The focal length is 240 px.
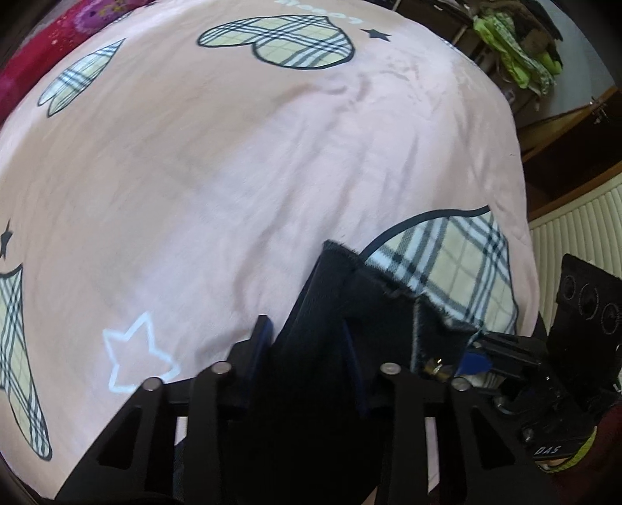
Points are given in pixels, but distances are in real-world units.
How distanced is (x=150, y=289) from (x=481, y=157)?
1.019 ft

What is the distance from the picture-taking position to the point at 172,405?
62mm

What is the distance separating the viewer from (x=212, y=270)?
0.126 m

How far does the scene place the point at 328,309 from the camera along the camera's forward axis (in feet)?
0.319

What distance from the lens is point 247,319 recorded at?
0.122m

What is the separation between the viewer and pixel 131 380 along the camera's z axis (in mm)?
103

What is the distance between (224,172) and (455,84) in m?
0.319

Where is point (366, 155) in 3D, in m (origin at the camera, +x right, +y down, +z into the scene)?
(0.043, -0.075, 0.157)

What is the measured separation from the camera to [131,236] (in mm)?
124

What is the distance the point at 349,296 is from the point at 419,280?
2.71 inches

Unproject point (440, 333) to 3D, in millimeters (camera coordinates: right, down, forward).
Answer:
(66, 35, 101)

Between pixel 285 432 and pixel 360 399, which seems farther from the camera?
pixel 285 432

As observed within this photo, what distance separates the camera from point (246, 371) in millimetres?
78

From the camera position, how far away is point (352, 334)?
93 mm

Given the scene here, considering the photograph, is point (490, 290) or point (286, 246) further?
point (490, 290)

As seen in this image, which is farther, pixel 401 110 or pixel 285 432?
pixel 401 110

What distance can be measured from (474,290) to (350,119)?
16.4 cm

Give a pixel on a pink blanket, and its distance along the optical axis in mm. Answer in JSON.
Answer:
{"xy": [233, 175], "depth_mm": 142}
